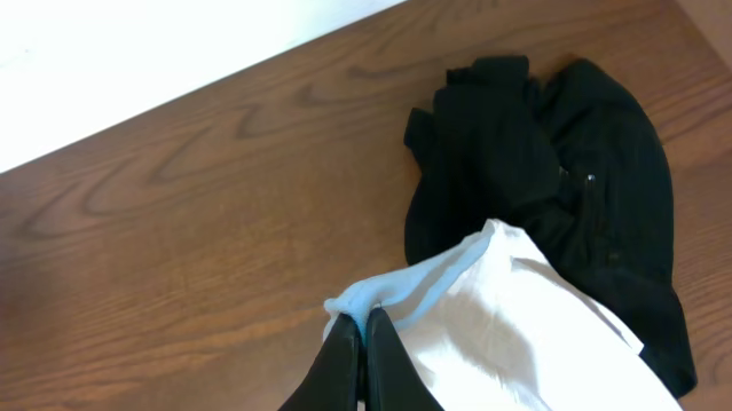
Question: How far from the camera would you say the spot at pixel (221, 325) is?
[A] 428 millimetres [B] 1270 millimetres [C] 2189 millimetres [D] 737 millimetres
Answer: [A]

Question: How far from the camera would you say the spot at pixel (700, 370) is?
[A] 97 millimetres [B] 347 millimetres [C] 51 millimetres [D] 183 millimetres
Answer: [B]

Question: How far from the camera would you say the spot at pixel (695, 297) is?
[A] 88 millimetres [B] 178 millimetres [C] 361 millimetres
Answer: [C]

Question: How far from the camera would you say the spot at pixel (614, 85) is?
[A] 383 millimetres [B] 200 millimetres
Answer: [A]

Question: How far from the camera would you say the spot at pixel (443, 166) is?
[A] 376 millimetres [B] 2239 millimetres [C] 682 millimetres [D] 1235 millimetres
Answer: [A]

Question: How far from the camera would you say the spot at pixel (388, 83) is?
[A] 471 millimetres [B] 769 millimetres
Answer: [A]

